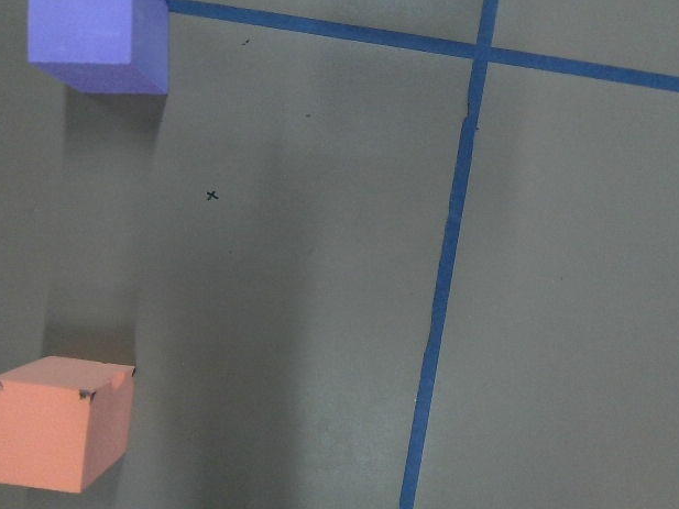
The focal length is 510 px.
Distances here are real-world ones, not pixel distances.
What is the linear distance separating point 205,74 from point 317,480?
0.948 feet

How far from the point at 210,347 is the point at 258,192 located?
0.111m

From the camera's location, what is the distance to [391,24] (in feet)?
1.125

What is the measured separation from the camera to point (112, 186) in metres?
0.348

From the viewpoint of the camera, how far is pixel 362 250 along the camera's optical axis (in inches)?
13.67

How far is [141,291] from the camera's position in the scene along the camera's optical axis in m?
0.349

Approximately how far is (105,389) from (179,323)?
0.062 meters

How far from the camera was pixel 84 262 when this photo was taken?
349 mm

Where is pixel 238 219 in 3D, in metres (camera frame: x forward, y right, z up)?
(0.348, -0.069, 0.024)

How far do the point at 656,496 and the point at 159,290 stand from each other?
37.1 cm

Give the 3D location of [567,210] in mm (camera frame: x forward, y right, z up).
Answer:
(345, 155, 30)

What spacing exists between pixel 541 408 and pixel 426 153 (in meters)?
0.192

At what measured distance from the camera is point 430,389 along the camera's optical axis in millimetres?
349

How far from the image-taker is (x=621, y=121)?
343 millimetres

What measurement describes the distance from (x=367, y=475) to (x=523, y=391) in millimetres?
122

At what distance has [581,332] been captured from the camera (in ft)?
1.138

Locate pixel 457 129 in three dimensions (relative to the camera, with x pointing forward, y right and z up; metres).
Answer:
(0.344, 0.080, 0.085)

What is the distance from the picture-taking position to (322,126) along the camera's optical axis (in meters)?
0.345
